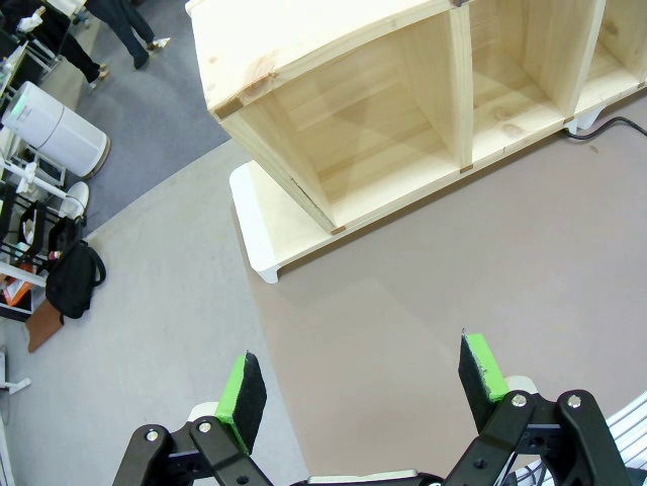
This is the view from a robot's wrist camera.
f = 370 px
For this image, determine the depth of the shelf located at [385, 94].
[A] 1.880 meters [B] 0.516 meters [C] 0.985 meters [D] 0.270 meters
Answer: [B]
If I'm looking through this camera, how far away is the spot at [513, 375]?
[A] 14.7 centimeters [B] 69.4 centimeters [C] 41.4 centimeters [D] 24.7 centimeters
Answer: [C]
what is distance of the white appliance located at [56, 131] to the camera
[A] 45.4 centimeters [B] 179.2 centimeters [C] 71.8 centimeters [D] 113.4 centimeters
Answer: [B]
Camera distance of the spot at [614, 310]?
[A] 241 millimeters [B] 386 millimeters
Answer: [B]
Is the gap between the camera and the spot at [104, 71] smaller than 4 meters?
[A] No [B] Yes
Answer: [B]
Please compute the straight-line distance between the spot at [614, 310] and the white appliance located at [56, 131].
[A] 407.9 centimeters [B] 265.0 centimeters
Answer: [B]
